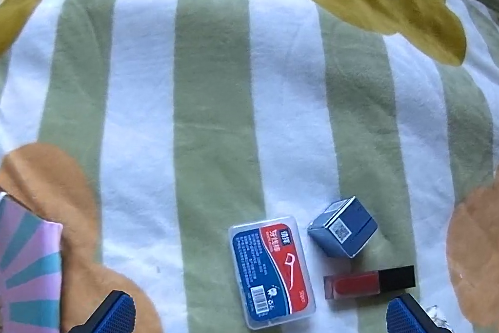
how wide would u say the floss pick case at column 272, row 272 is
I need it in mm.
50
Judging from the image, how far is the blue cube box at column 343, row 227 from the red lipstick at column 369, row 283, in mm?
55
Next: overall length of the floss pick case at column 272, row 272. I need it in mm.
75
